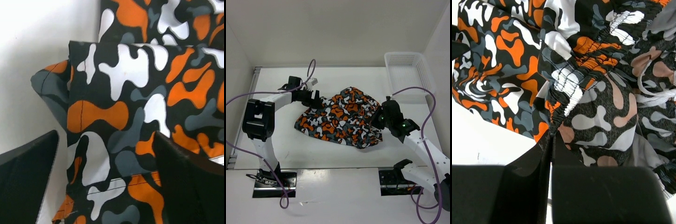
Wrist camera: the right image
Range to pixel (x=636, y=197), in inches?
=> Pixel (x=636, y=197) sits about 1.2 inches away.
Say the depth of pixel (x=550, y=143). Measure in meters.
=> Depth: 0.112 meters.
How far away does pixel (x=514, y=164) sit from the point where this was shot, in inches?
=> Its depth is about 3.1 inches.
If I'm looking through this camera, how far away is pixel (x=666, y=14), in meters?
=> Roughly 0.184 meters from the viewpoint.
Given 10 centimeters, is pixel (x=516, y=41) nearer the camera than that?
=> No
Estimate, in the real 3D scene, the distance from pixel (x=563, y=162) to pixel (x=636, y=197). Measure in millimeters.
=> Straight line: 54 millimeters.
